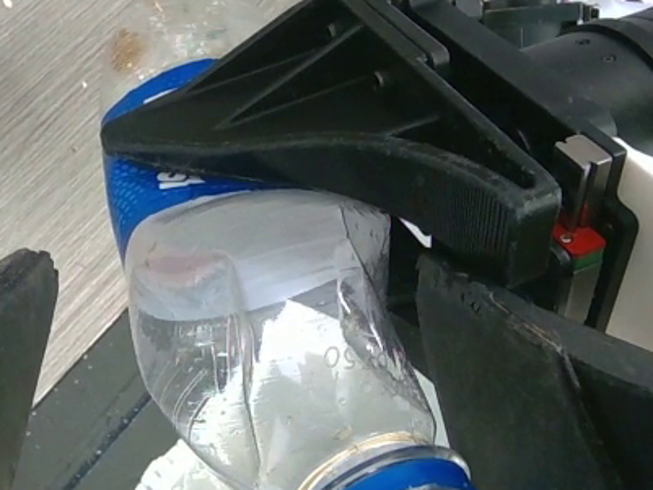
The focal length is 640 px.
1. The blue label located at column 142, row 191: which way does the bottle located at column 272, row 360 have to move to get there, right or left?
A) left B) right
A
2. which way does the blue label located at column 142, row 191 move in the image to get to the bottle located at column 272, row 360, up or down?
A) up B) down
B
